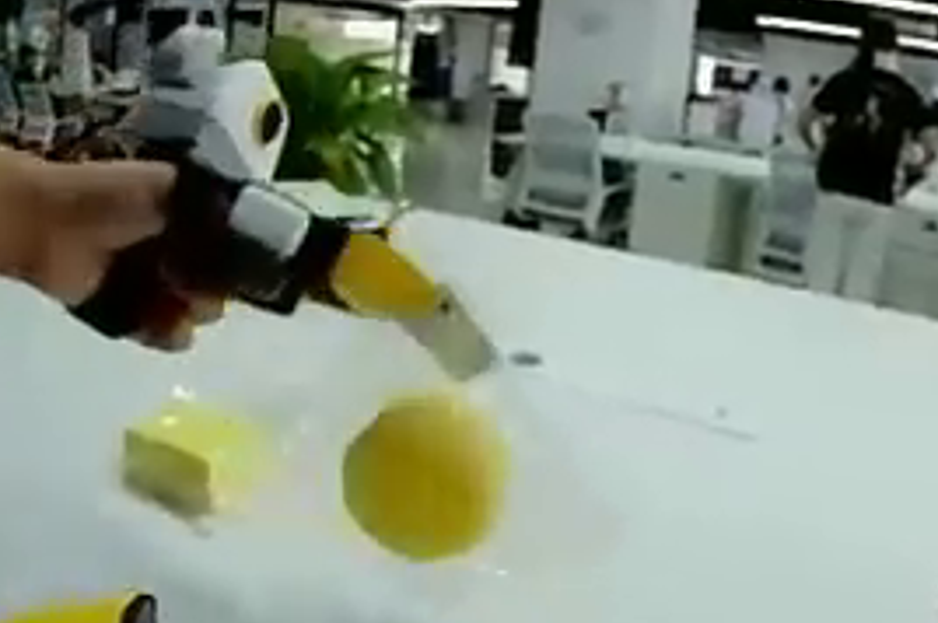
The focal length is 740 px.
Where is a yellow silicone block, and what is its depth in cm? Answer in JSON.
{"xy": [190, 456], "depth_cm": 42.7}
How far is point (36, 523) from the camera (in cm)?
37.6
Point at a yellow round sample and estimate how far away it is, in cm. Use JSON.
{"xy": [425, 467], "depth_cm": 28.0}
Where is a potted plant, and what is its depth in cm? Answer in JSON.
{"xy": [348, 106], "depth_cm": 94.9}
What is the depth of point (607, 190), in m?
3.75
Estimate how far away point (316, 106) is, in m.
0.92
